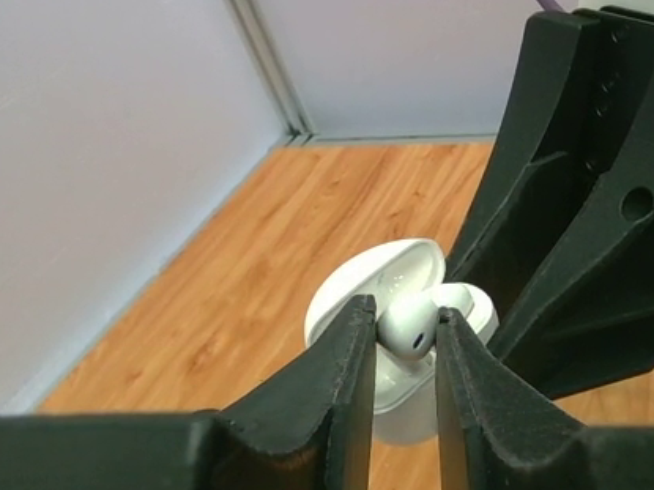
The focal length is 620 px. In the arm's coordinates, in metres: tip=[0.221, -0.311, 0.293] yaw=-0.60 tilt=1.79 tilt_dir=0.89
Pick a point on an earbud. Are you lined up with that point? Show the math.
Earbud: pixel (407, 326)
Spot straight below the gripper: (405, 315)
Gap right in the picture ≈ 0.001 m
Gap up in the picture ≈ -0.007 m
Picture right, in the arm's axes = (cos(yaw), sin(yaw)) = (cos(-0.60), sin(-0.60)) = (0.825, -0.565)
Picture up, in the arm's axes = (-sin(yaw), cos(yaw)) = (0.565, 0.825)
Move = gap right × picture right + gap up × picture up = 0.001 × (0.825, -0.565) + (-0.007) × (0.565, 0.825) = (-0.003, -0.006) m
Goal = tip + move = (0.221, -0.311) + (-0.003, -0.006) = (0.218, -0.317) m
Distance to move = √((-0.003)² + (-0.006)²) = 0.007 m
Lined up (within 0.02 m)? 0.007 < 0.02, so yes
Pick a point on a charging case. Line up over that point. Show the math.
Charging case: pixel (393, 268)
Spot straight below the gripper: (405, 315)
Gap right in the picture ≈ -0.004 m
Gap up in the picture ≈ 0.018 m
Picture right, in the arm's axes = (cos(yaw), sin(yaw)) = (cos(-0.60), sin(-0.60)) = (0.825, -0.565)
Picture up, in the arm's axes = (-sin(yaw), cos(yaw)) = (0.565, 0.825)
Move = gap right × picture right + gap up × picture up = -0.004 × (0.825, -0.565) + 0.018 × (0.565, 0.825) = (0.007, 0.017) m
Goal = tip + move = (0.221, -0.311) + (0.007, 0.017) = (0.228, -0.294) m
Distance to move = √(0.007² + 0.017²) = 0.018 m
Lined up before moving (within 0.02 m)? 0.018 < 0.02, so yes
